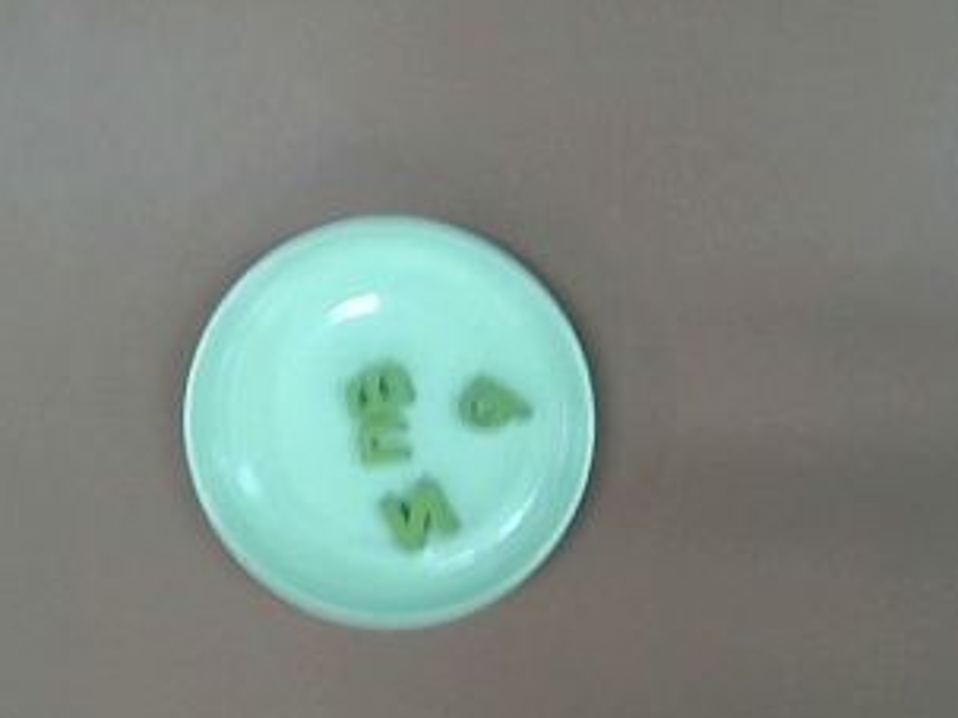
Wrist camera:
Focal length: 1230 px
Determine the physical width of the round pale green plate. Roughly is fine. -> About 0.20 meters across.
